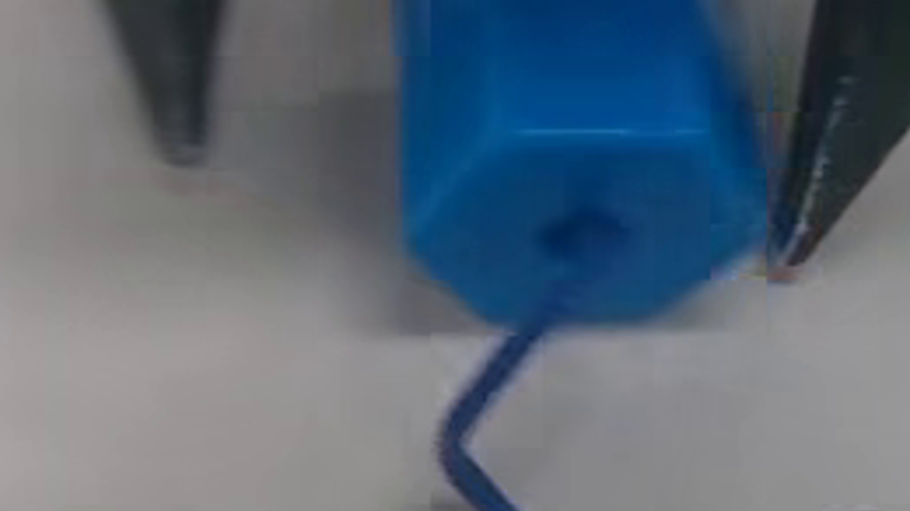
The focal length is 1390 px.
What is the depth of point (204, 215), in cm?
13.5
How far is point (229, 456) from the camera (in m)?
0.124
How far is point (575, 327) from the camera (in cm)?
12.8
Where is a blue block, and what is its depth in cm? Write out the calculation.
Position in the image: (575, 96)
Endpoints: (403, 102), (746, 89)
Span in pixels = sqrt((746 - 403)**2 + (102 - 89)**2) = 343 px
Real span ~ 2.9 cm
Distance = focal length * real span / span in pixels = 1390 * 2.9 / 343 = 11.8 cm
